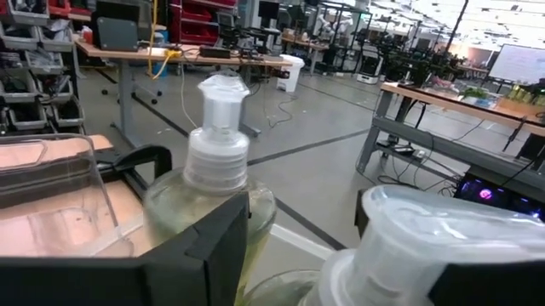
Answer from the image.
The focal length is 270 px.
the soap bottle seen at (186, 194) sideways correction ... left by 2 inches
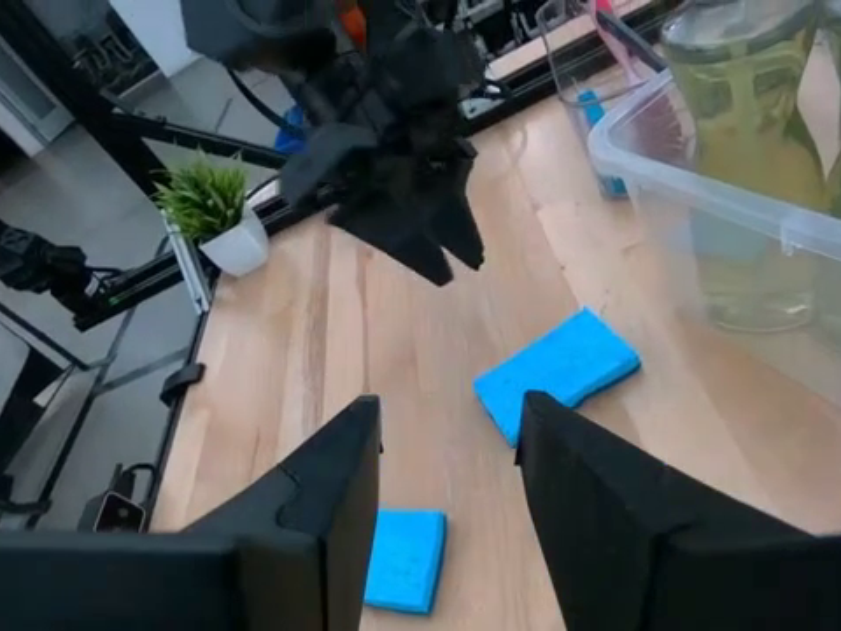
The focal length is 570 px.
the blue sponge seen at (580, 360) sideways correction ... right by 5 inches
